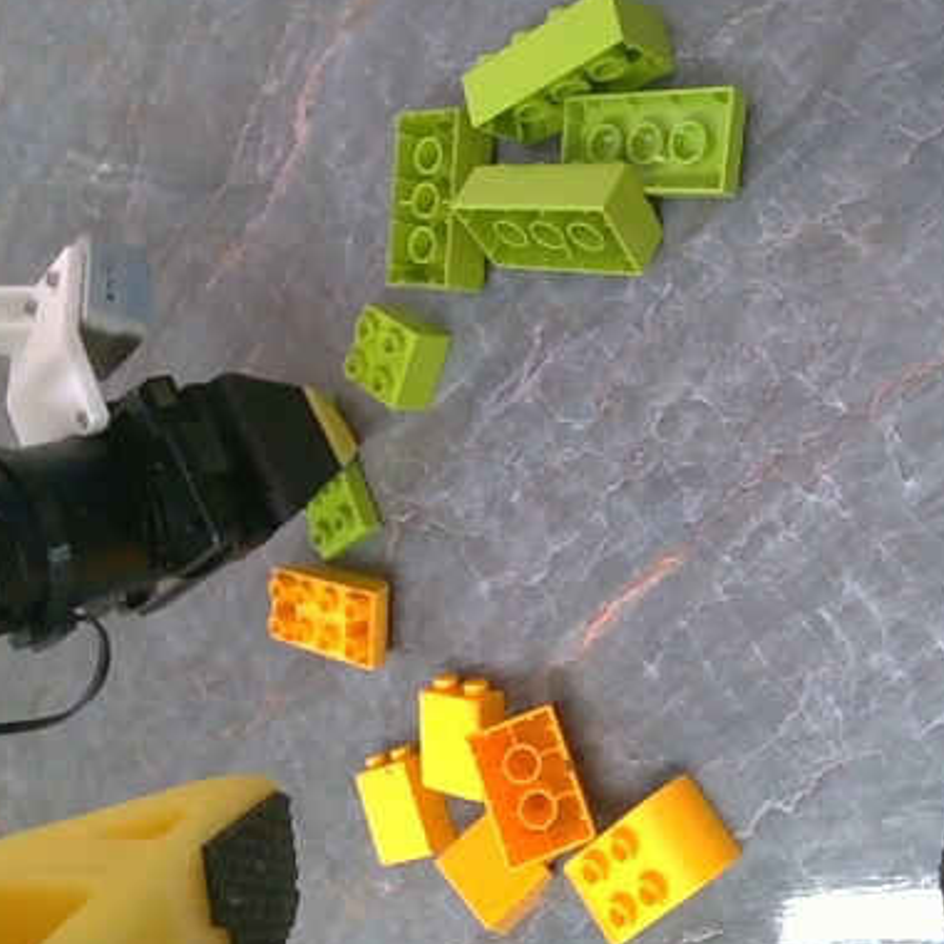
Question: Is the orange brick at [540, 811] narrower than a width of 50mm?
A) Yes
B) No
Answer: A

Question: Which is it in the photo: is the lime green brick at [607, 40] up or down from the orange brick at [540, 811]?
A) up
B) down
Answer: A

